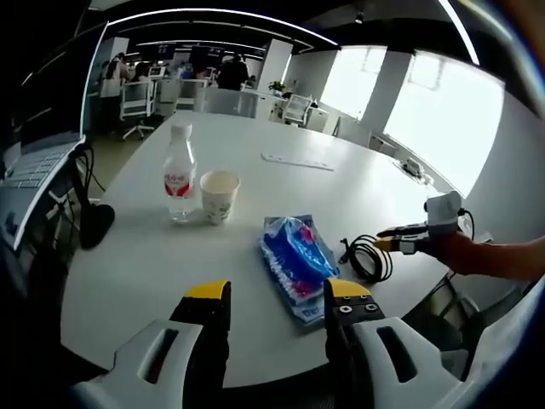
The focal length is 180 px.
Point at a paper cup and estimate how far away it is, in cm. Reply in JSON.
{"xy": [220, 185], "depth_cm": 32.1}
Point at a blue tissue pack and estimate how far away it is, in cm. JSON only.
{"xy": [300, 262], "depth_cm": 26.3}
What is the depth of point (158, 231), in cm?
26.3
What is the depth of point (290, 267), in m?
0.26
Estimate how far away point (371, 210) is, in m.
0.53
